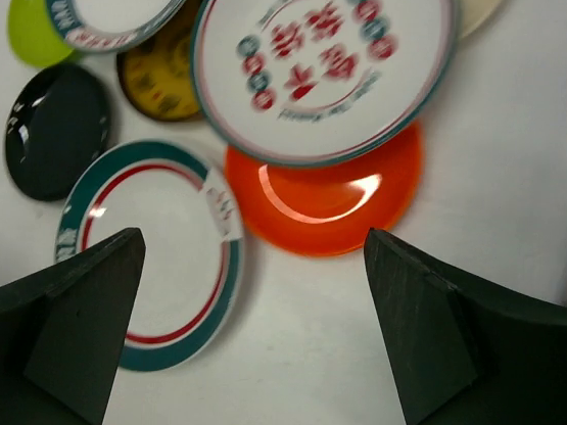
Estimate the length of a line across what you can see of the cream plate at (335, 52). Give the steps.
True size ≈ 19.2 cm
Edge pixels: (193, 52), (452, 52)
Size in pixels = 452 − 193 = 259 px
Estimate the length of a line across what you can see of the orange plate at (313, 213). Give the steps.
True size ≈ 13.3 cm
Edge pixels: (240, 207), (418, 183)
Size in pixels = √((418 − 240)² + (207 − 183)²) = 180 px
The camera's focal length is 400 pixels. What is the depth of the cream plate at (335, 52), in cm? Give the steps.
Depth = focal length × true size / size in pixels = 400 × 19.2 / 259 = 29.7 cm
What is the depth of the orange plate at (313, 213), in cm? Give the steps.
Depth = focal length × true size / size in pixels = 400 × 13.3 / 180 = 29.6 cm
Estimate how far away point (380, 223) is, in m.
0.280
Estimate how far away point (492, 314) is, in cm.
7.0
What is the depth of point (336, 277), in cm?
29.7
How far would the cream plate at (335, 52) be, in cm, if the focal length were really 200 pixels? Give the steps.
Depth = focal length × true size / size in pixels = 200 × 19.2 / 259 = 14.8 cm
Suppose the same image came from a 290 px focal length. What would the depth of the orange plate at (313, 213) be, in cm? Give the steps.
Depth = focal length × true size / size in pixels = 290 × 13.3 / 180 = 21.4 cm
